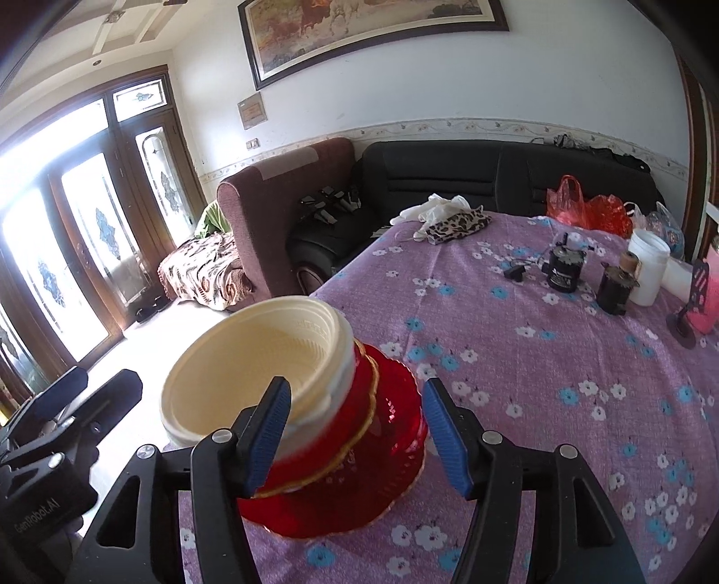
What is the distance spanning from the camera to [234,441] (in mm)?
74

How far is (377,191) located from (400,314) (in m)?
1.358

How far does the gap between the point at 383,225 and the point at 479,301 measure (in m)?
1.290

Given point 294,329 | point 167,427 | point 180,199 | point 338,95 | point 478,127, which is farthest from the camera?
point 180,199

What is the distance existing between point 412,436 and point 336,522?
93 millimetres

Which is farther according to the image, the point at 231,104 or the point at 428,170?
the point at 231,104

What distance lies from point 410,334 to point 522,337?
0.148 m

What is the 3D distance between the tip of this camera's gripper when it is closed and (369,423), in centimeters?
4.0

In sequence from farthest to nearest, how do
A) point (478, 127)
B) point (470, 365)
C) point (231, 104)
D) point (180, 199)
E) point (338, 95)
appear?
point (180, 199) → point (231, 104) → point (338, 95) → point (478, 127) → point (470, 365)

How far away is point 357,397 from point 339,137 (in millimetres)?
1935

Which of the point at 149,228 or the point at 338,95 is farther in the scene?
the point at 149,228

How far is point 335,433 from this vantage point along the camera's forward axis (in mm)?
144

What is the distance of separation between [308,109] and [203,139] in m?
1.510

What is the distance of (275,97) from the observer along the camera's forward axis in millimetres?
1668

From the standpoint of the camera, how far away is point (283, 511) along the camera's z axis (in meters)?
0.168

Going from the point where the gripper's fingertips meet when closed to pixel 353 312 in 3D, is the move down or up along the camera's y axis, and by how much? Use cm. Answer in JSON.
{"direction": "up", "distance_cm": 3.2}

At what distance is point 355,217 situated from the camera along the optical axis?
1446 mm

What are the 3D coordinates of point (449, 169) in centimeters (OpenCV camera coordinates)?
(50.9, -75.7, 129.0)

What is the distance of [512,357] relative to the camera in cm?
28.4

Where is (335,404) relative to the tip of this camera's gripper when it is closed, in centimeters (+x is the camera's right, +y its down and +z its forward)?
(-1.2, 1.4, 1.1)

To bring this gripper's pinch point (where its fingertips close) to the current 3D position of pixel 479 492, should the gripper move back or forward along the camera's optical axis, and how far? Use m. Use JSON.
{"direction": "back", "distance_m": 0.071}

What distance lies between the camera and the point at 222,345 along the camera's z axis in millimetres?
218

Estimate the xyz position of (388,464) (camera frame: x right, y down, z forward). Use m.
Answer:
(0.029, 0.130, 0.206)

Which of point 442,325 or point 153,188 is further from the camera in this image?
point 153,188

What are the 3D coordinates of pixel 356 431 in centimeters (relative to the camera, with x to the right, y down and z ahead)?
(0.1, 7.1, 15.0)

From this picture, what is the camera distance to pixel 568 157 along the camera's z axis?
911 millimetres

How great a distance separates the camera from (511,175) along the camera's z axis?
1.103 metres
